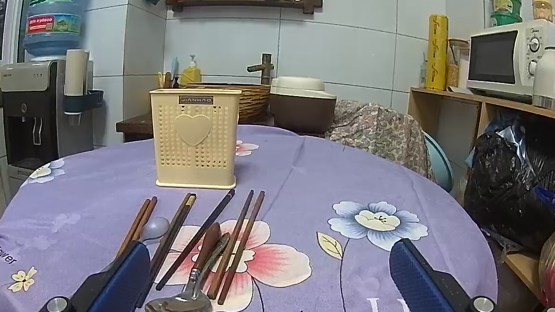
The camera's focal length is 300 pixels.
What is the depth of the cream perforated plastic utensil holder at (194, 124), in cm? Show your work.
True size ≈ 13.1 cm
Edge pixels: (154, 136), (236, 139)
Size in pixels = √((236 - 154)² + (139 - 136)²) = 82 px
Distance = focal length · true size / size in pixels = 300 · 13.1 / 82 = 47.9 cm
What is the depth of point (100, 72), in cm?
106.6
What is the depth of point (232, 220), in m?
0.38
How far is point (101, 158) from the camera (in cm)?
56.8
